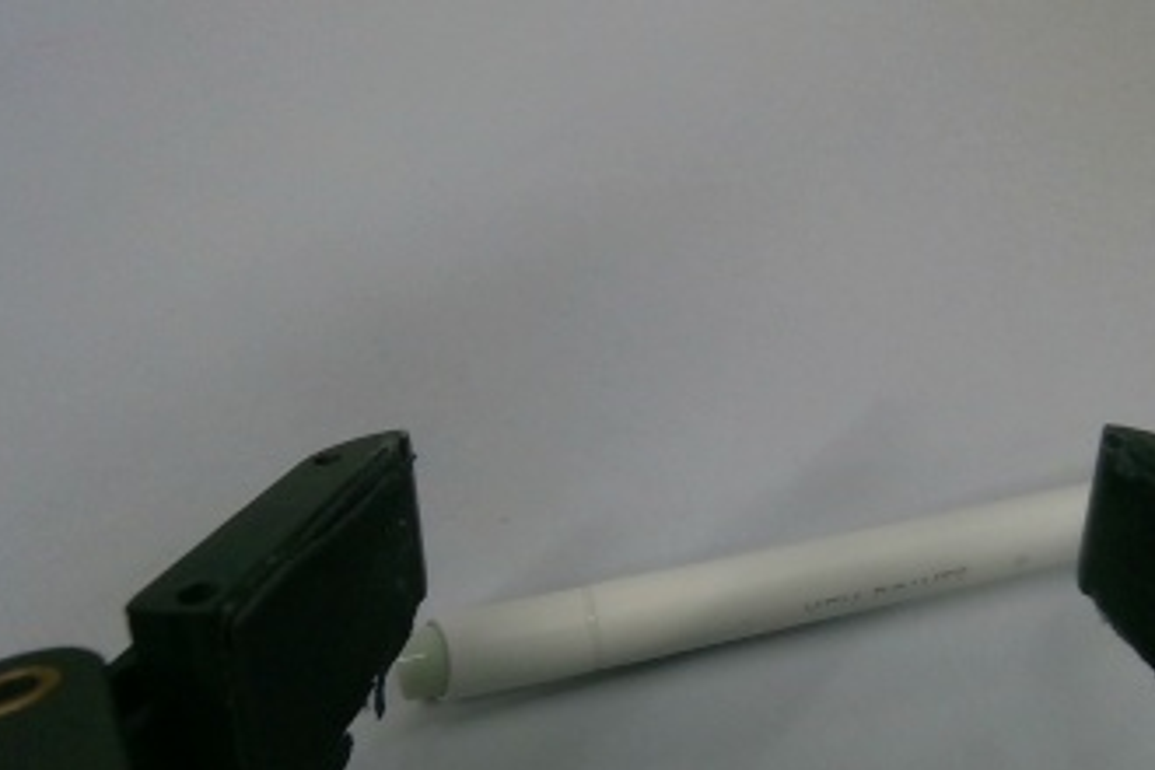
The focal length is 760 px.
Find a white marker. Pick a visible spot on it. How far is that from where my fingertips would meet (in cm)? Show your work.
Where the fingertips would meet: pixel (737, 470), depth: about 11.4 cm
White marker: pixel (519, 642), depth: about 11.3 cm
Ahead = object depth - fingertip depth = 11.3 - 11.4 = -0.1 cm
Right of the fingertips: about -3.2 cm
Down from the fingertips: about 2.5 cm
Total distance = sqrt(ahead^2 + right^2 + down^2) = sqrt((-0.1)^2 + (-3.2)^2 + 2.5^2) = 4.1 cm
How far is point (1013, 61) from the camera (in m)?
0.207
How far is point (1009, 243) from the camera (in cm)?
17.3
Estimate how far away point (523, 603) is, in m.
0.117
